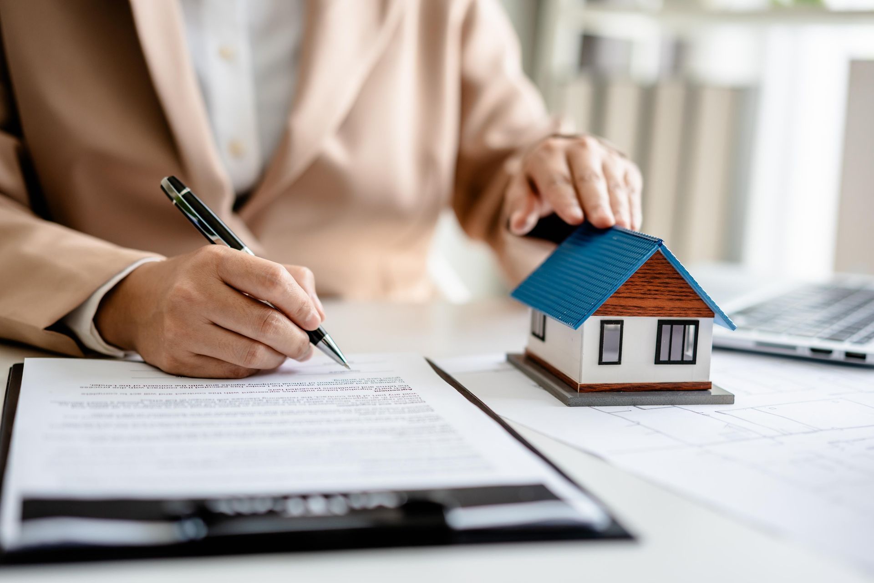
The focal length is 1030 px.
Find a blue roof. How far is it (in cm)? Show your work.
Position in the image: (596, 273)
Edges: (514, 289), (682, 265)
Size in pixels = √((682 − 514)² + (289 − 265)²) = 170 px
Real size ≈ 8.4 cm
Distance from the camera = focal length × real size ÷ size in pixels = 1030 × 8.4 ÷ 170 = 50.9 cm
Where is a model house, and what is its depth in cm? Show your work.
Position in the image: (619, 314)
Edges: (524, 280), (710, 347)
Size in pixels = √((710 − 524)² + (347 − 280)²) = 198 px
Real size ≈ 9.4 cm
Distance from the camera = focal length × real size ÷ size in pixels = 1030 × 9.4 ÷ 198 = 48.9 cm
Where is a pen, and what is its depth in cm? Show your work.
Position in the image: (232, 242)
Edges: (164, 179), (348, 366)
Size in pixels = √((348 − 164)² + (366 − 179)²) = 262 px
Real size ≈ 13.3 cm
Distance from the camera = focal length × real size ÷ size in pixels = 1030 × 13.3 ÷ 262 = 52.3 cm
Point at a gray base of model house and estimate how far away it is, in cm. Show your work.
Position in the image: (613, 396)
Edges: (507, 361), (732, 403)
Size in pixels = √((732 − 507)² + (403 − 361)²) = 229 px
Real size ≈ 10.8 cm
Distance from the camera = focal length × real size ÷ size in pixels = 1030 × 10.8 ÷ 229 = 48.6 cm
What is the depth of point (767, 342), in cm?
59.6
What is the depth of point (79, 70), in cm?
67.9
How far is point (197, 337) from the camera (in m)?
0.48
